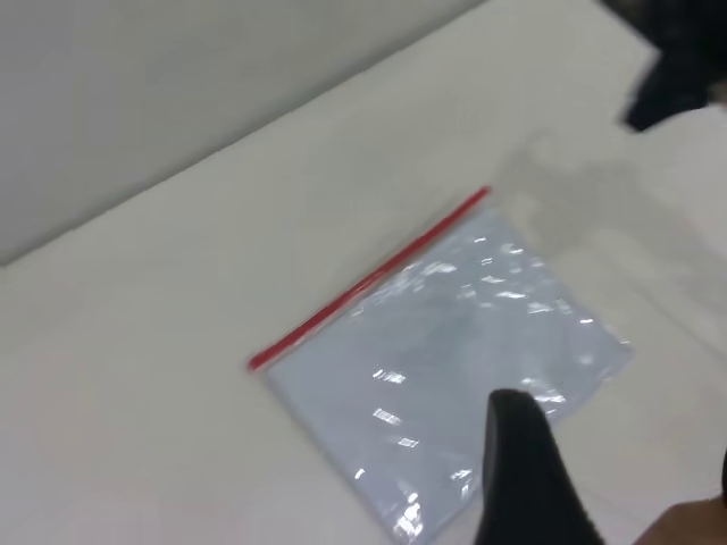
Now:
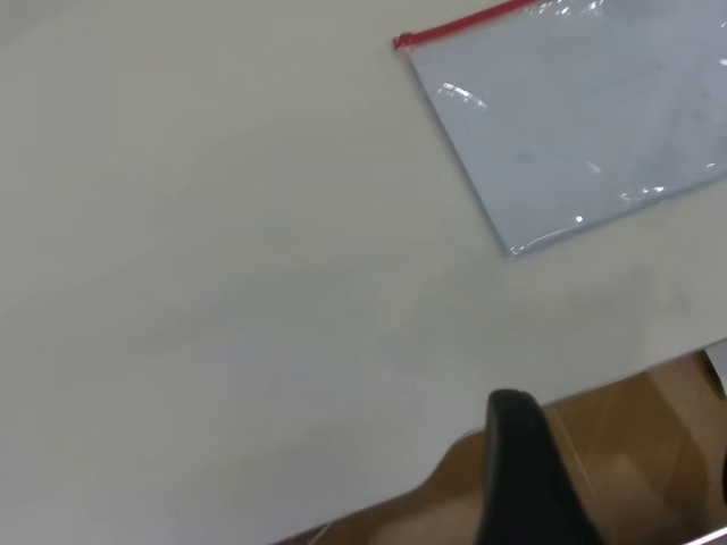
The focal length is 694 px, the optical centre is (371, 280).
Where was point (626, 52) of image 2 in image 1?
[449, 327]
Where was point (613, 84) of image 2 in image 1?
[448, 360]
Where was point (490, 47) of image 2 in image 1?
[335, 347]
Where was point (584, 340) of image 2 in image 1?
out of view
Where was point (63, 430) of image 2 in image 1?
out of view
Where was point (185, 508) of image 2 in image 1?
out of view
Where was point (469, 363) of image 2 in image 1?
out of view
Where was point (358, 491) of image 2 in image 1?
out of view
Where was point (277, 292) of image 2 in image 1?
out of view
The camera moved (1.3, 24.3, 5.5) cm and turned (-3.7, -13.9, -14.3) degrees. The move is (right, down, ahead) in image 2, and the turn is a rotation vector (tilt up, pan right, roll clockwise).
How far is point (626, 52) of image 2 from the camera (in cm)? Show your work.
Match in image 1: (449, 327)
Lens distortion: small
With the camera's turn undone = (449, 327) rotated by (3.7, 13.9, 14.3) degrees = (616, 324)
Disparity in y = 324 - 52 = 272 px
Pixels from centre = 324 - 280 = 44 px
Depth = (focal length · move down - pixels from centre · move ahead) / disparity = (694 · 24.3 - 44 · 5.5) / 272 = (16864.2 - 242) / 272 = 16622.2 / 272 = 61.1 cm
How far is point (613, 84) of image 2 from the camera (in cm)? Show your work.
Match in image 1: (448, 360)
Lens distortion: small
With the camera's turn undone = (448, 360) rotated by (3.7, 13.9, 14.3) degrees = (606, 357)
Disparity in y = 357 - 84 = 273 px
Pixels from centre = 357 - 280 = 77 px
Depth = (focal length · move down - pixels from centre · move ahead) / disparity = (694 · 24.3 - 77 · 5.5) / 273 = (16864.2 - 423.5) / 273 = 16440.7 / 273 = 60.2 cm
